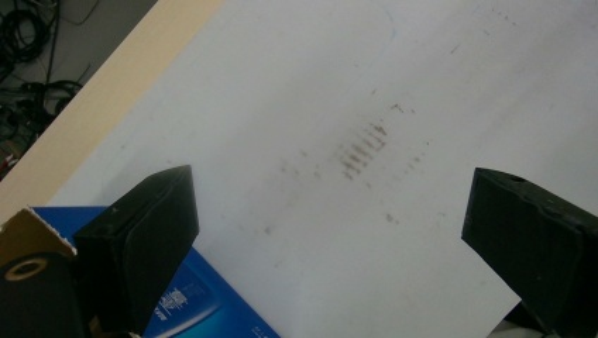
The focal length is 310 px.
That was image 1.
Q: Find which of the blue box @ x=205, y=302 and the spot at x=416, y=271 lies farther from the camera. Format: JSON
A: {"value": "spot at x=416, y=271"}
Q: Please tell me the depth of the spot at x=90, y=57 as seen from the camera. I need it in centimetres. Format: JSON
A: {"value_cm": 118.9}
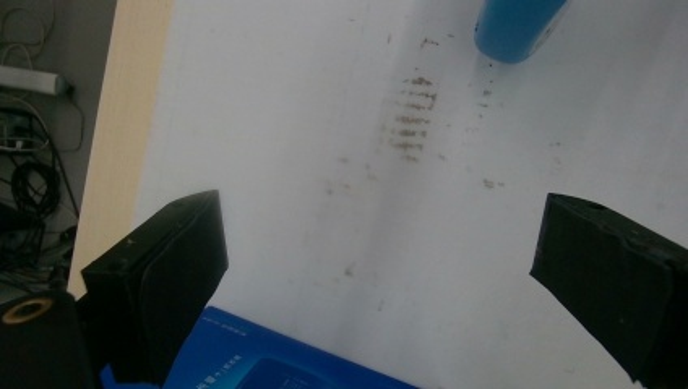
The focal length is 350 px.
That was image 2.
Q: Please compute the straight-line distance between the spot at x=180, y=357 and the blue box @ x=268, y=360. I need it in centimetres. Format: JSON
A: {"value_cm": 6.8}
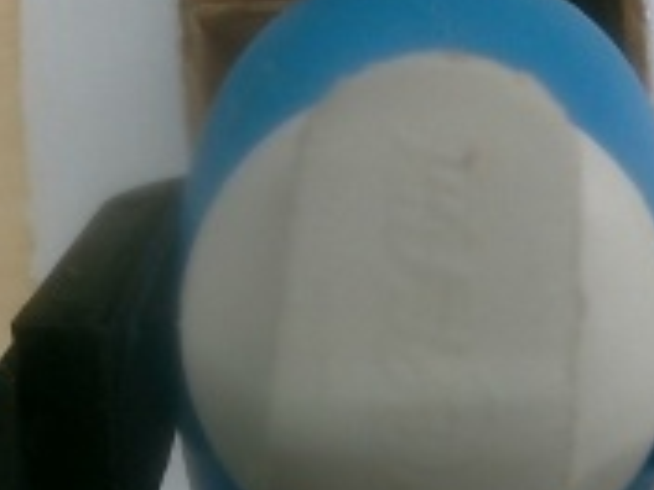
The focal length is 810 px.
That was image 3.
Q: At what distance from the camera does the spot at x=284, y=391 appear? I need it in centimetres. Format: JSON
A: {"value_cm": 6.8}
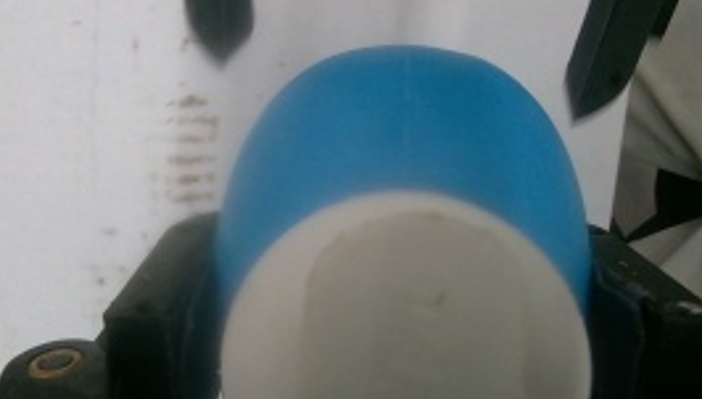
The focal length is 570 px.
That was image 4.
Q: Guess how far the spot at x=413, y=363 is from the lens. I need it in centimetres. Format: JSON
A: {"value_cm": 6.8}
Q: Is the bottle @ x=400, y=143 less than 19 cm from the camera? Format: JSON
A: {"value": true}
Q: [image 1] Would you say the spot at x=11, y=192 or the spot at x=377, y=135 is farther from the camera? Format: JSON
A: {"value": "spot at x=11, y=192"}
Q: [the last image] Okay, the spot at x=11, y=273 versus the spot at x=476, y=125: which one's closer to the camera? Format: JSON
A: {"value": "spot at x=476, y=125"}
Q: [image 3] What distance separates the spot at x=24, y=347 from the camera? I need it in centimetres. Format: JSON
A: {"value_cm": 7.3}
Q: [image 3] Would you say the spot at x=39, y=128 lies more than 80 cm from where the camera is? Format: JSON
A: {"value": false}
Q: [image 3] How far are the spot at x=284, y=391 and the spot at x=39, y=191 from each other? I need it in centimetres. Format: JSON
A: {"value_cm": 33.0}
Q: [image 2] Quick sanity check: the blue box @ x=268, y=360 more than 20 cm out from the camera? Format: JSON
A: {"value": true}
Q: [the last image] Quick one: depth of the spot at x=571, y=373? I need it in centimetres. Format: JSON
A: {"value_cm": 7.1}
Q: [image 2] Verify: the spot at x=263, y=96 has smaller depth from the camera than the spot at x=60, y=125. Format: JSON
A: {"value": true}
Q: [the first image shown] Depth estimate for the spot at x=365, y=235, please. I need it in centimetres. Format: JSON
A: {"value_cm": 35.6}
